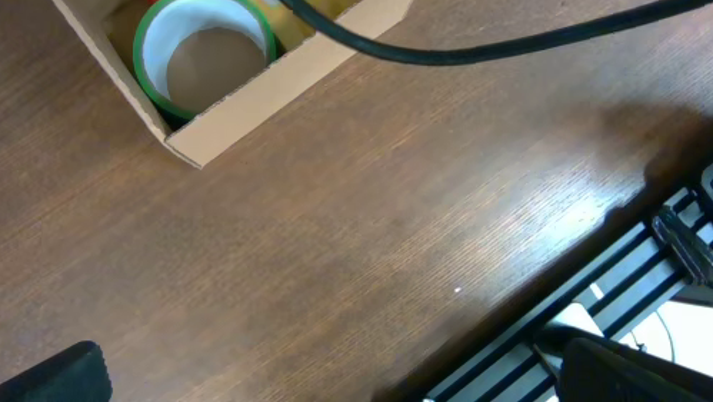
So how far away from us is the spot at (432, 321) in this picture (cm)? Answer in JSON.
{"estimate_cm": 35.2}

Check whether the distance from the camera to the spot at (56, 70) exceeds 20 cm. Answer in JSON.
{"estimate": true}

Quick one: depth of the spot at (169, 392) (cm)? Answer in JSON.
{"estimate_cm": 32.4}

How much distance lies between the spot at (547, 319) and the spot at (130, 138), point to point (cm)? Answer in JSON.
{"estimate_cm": 33.1}

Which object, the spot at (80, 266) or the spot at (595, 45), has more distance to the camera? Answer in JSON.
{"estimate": "spot at (595, 45)"}

